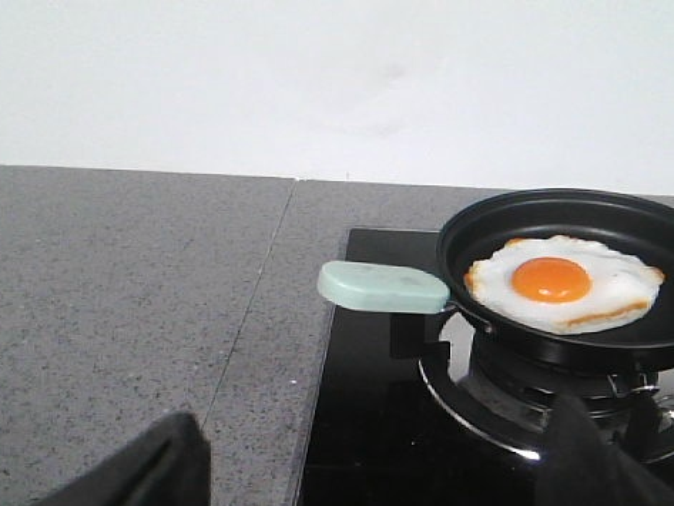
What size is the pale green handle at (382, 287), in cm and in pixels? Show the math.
Actual span ≈ 6.2 cm
Edge pixels: (318, 282), (450, 294)
Span in pixels = √((450 − 318)² + (294 − 282)²) = 133 px
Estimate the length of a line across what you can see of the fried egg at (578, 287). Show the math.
Actual span ≈ 10.0 cm
Edge pixels: (472, 264), (652, 304)
Span in pixels = √((652 − 472)² + (304 − 264)²) = 184 px
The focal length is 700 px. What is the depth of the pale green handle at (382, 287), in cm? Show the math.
Depth = focal length × actual span / span in pixels = 700 × 6.2 / 133 = 32.6 cm
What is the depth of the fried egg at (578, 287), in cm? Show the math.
Depth = focal length × actual span / span in pixels = 700 × 10.0 / 184 = 38.0 cm
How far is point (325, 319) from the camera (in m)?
0.479
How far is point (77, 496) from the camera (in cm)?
8.4
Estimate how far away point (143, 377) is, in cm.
42.3
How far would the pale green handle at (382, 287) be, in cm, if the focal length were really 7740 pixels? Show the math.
Depth = focal length × actual span / span in pixels = 7740 × 6.2 / 133 = 360.8 cm
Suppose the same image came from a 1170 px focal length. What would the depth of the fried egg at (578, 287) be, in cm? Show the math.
Depth = focal length × actual span / span in pixels = 1170 × 10.0 / 184 = 63.6 cm
